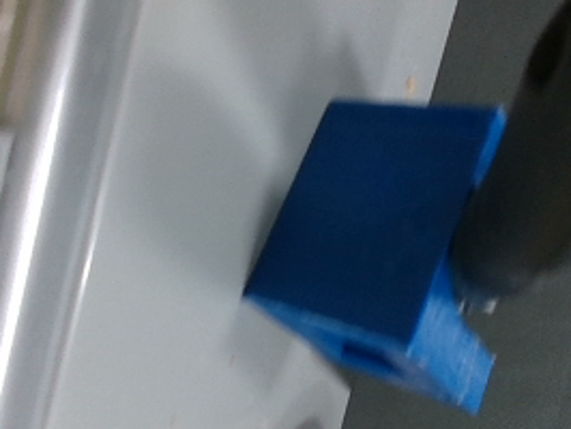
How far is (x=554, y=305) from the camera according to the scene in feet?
1.187

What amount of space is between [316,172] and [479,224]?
5.1 cm

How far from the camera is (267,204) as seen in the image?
0.137m

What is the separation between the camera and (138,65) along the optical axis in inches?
3.53

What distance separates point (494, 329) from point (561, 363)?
0.038 m

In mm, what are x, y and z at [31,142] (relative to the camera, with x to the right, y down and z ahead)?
(-31, -9, 81)

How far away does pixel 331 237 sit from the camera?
0.434ft

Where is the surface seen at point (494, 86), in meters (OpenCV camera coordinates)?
(0.121, -0.074, 0.379)

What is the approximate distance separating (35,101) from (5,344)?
0.031m

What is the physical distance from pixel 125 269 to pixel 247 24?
0.046m

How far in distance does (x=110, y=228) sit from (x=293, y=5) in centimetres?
5.7

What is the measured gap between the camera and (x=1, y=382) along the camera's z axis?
8.6 cm

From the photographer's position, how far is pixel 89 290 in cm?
9.3

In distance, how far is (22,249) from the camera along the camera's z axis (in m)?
0.084

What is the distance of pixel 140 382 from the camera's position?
0.364 ft

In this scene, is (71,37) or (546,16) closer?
(71,37)

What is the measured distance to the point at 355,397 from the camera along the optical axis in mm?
399

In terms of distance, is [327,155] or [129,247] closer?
[129,247]

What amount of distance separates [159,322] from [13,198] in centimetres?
3.8

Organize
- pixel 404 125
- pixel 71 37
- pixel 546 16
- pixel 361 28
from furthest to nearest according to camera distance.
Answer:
1. pixel 546 16
2. pixel 361 28
3. pixel 404 125
4. pixel 71 37

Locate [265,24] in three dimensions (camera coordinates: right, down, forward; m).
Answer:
(-0.004, -0.034, 0.116)

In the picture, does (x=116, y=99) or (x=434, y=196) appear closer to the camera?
(x=116, y=99)

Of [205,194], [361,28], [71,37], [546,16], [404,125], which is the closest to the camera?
[71,37]
